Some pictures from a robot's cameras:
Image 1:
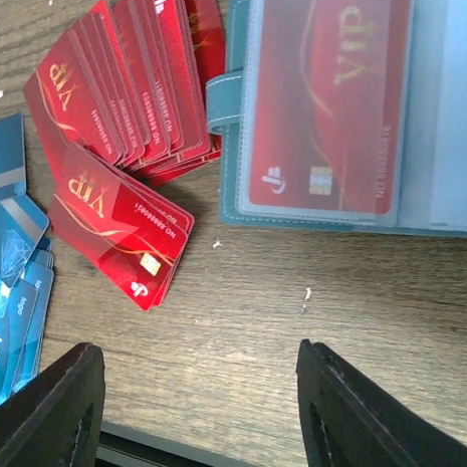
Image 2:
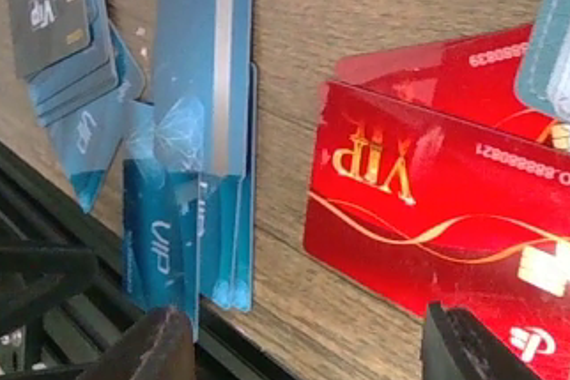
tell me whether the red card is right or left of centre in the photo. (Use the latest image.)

right

